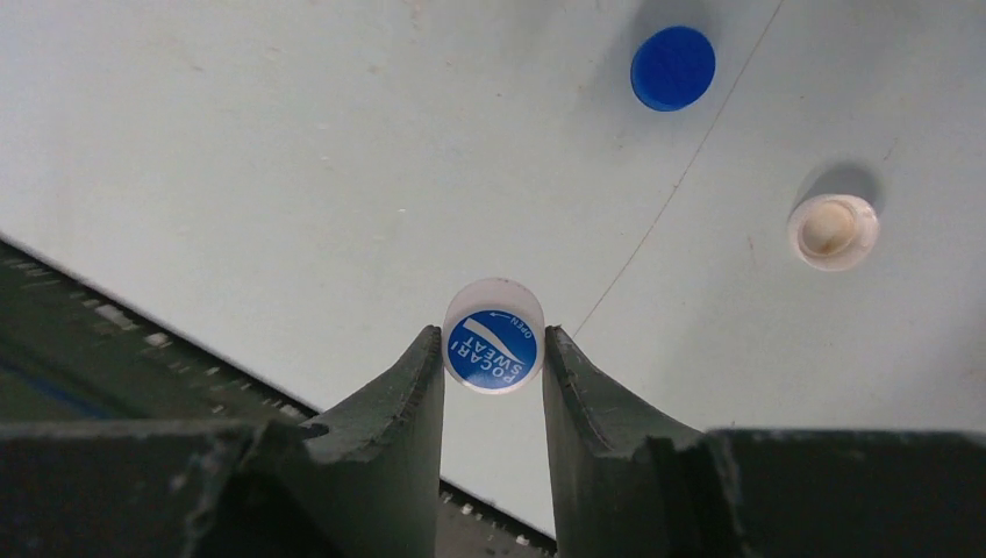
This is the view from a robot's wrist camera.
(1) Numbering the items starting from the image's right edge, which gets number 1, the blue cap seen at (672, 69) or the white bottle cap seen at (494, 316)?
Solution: the blue cap
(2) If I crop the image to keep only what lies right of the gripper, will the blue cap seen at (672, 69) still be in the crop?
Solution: yes
